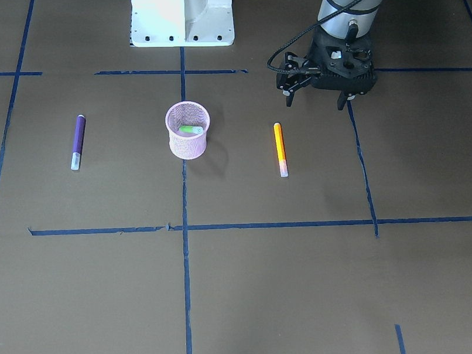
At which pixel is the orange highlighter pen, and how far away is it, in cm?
(281, 152), 91.4 cm
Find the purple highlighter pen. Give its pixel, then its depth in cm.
(80, 123), 91.7 cm
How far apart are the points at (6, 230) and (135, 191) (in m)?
0.267
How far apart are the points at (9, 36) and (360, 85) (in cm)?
88.9
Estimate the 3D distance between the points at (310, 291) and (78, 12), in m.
0.897
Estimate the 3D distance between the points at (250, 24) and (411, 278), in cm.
72.6
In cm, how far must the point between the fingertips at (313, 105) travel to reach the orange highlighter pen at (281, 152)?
20.2
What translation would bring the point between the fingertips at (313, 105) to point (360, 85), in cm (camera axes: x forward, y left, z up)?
-18.1, -1.8, -0.7
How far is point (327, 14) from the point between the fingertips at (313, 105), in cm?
20.3
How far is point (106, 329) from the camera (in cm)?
75.0
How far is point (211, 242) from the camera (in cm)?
82.1
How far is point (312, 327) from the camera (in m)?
0.763
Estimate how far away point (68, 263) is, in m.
0.794
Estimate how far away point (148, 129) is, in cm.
92.7
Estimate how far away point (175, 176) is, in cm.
88.1
